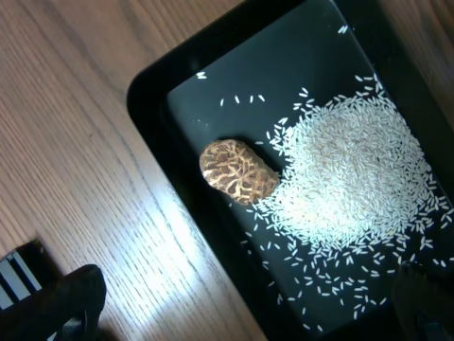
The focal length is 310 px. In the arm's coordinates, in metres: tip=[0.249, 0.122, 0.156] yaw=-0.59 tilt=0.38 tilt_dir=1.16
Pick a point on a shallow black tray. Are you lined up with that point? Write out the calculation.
Shallow black tray: pixel (181, 118)
Spot straight below the gripper: (260, 198)
Error right in the picture ≈ -0.070 m
Error up in the picture ≈ 0.063 m
Picture right, in the arm's axes = (cos(yaw), sin(yaw)) = (cos(-0.59), sin(-0.59)) = (0.831, -0.556)
Picture up, in the arm's axes = (-sin(yaw), cos(yaw)) = (0.556, 0.831)
Move = error right × picture right + error up × picture up = -0.070 × (0.831, -0.556) + 0.063 × (0.556, 0.831) = (-0.023, 0.091) m
Target = tip + move = (0.249, 0.122) + (-0.023, 0.091) = (0.226, 0.213) m
Length of the move = √((-0.023)² + 0.091²) = 0.094 m
Lined up (within 0.02 m)? 0.094 ≥ 0.02, so no
